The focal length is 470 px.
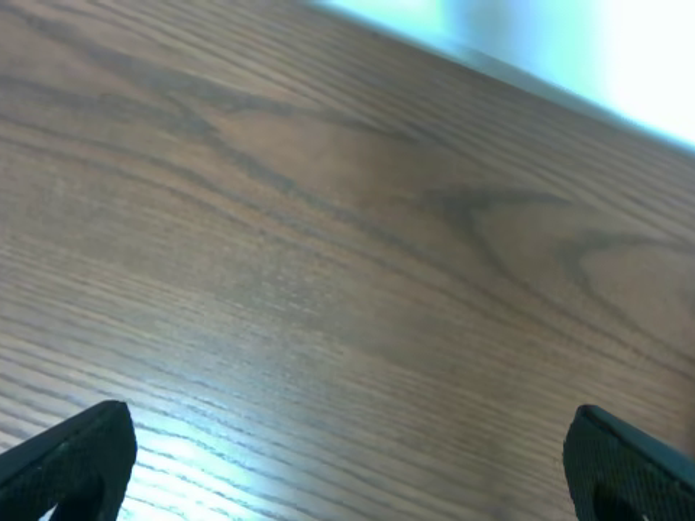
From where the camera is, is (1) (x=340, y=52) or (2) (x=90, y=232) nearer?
(2) (x=90, y=232)

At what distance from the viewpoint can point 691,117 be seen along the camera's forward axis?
0.347 metres

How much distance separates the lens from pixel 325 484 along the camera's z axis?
299 mm

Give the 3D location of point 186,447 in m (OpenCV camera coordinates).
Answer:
(-0.101, 0.118, 0.294)

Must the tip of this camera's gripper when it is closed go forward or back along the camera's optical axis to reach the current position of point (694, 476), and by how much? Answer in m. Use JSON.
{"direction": "back", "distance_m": 0.031}

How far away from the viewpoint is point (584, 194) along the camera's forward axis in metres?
0.334

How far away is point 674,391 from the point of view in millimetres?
326

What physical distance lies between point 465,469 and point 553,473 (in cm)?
6.1

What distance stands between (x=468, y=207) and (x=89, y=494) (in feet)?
0.939

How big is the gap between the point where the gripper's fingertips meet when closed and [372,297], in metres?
0.219

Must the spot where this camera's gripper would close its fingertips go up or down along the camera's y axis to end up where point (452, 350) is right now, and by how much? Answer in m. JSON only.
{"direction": "down", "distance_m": 0.027}

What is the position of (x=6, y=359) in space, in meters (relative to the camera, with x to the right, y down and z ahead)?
(-0.212, 0.062, 0.290)

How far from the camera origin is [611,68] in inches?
13.59

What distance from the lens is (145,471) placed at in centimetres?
29.1

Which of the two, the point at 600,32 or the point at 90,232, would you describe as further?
the point at 600,32

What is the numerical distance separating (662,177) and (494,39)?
15.9cm

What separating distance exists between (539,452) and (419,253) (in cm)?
15.6

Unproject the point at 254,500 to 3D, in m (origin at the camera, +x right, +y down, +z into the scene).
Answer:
(-0.059, 0.151, 0.295)

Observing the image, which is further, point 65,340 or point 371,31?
point 371,31

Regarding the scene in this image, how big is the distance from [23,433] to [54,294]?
0.087 meters

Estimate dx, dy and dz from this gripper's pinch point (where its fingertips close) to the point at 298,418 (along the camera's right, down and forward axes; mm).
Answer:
(-30, 68, 207)

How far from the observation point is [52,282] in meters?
0.297

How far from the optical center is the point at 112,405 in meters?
0.090

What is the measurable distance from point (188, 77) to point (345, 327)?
19.9 centimetres

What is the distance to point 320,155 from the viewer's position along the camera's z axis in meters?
0.320
